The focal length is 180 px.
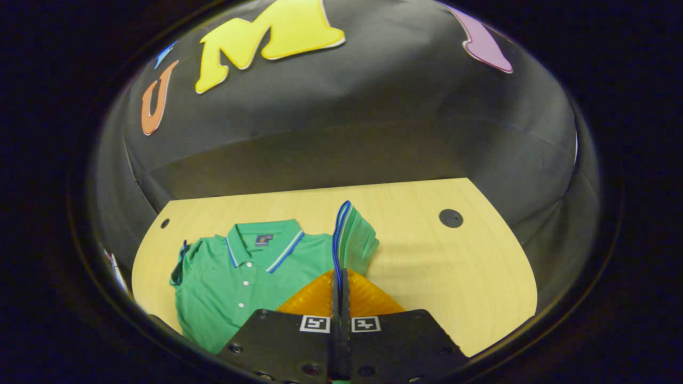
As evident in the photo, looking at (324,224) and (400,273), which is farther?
(324,224)

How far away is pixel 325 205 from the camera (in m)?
0.364

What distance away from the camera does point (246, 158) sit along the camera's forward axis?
12.66 inches

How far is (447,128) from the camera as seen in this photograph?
266 mm

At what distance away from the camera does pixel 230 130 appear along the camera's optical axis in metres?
0.268

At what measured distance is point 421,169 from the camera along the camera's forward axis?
365 millimetres

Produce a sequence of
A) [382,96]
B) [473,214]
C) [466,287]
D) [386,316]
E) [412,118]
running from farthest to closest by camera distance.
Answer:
[473,214]
[412,118]
[382,96]
[466,287]
[386,316]

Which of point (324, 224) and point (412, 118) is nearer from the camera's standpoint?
point (412, 118)

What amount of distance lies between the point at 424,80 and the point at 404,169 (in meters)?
0.226

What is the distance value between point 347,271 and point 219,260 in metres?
0.282

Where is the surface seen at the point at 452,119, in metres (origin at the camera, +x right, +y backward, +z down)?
(0.214, -0.247, -0.170)

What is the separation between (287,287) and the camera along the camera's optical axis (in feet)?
0.682

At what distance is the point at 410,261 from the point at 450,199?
0.200m

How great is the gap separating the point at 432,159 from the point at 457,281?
11.25 inches

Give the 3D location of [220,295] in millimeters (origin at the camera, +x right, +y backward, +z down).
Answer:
(-207, -182, 189)

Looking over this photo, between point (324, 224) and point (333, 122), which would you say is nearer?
point (333, 122)

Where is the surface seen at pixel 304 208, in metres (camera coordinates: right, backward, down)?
(-0.081, -0.362, 0.030)

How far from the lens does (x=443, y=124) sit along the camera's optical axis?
0.853ft

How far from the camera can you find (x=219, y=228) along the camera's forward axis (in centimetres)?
32.8

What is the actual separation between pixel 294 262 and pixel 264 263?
56 millimetres

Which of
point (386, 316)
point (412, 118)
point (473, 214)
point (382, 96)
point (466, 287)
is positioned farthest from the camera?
point (473, 214)

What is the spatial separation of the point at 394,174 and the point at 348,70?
270 mm

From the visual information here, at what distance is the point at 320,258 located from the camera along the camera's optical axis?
9.85 inches
